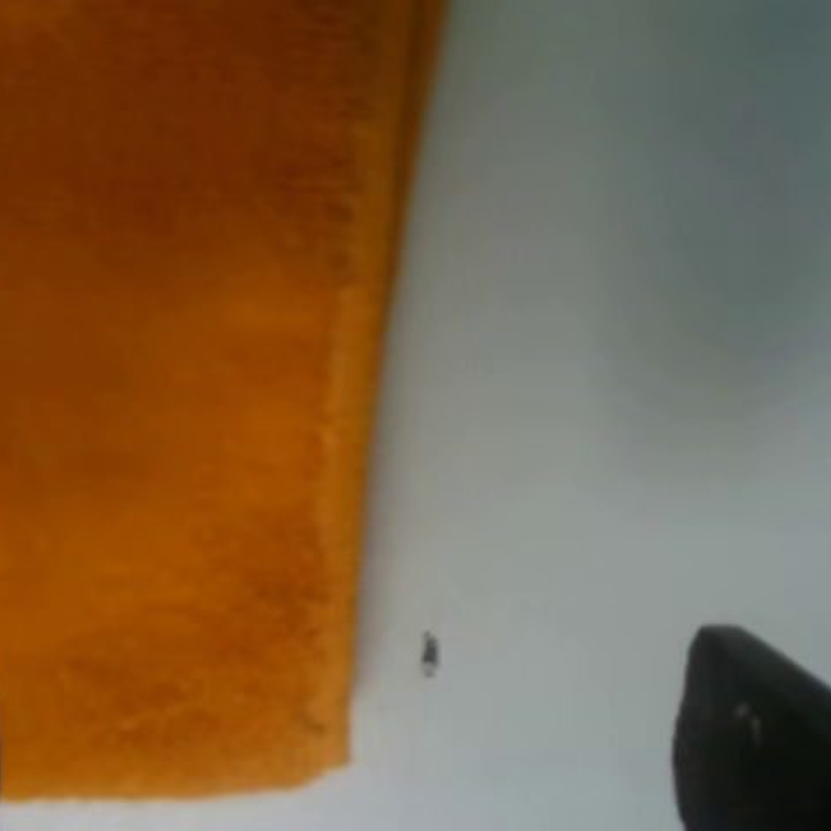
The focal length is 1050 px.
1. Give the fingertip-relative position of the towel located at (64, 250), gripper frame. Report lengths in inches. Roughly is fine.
left: 1, up: 2 and forward: 1
